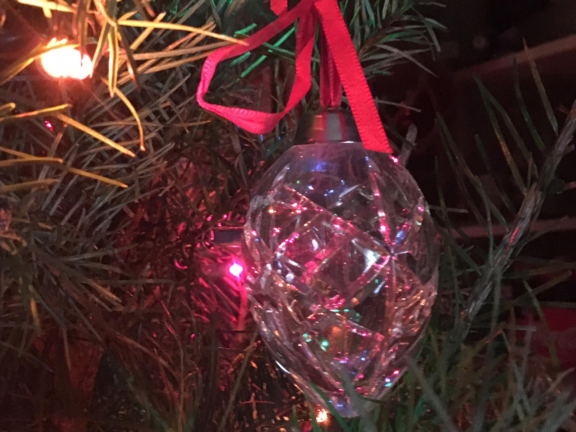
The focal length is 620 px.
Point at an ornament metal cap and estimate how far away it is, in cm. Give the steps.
Pixel: (326, 127)
Edge pixels: (296, 129), (355, 125)
Apparent size = sqrt((355 - 296)^2 + (129 - 125)^2) = 59 px
Physical size: about 1.7 cm
Distance = focal length * physical size / apparent size = 620 * 1.7 / 59 = 17.9 cm
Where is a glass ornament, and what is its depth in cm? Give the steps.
Pixel: (339, 263)
Edge pixels: (327, 111), (350, 415)
Apparent size = sqrt((350 - 327)^2 + (415 - 111)^2) = 305 px
Physical size: about 8.6 cm
Distance = focal length * physical size / apparent size = 620 * 8.6 / 305 = 17.5 cm
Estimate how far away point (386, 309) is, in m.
0.172
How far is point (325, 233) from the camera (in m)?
0.177
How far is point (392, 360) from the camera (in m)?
0.171
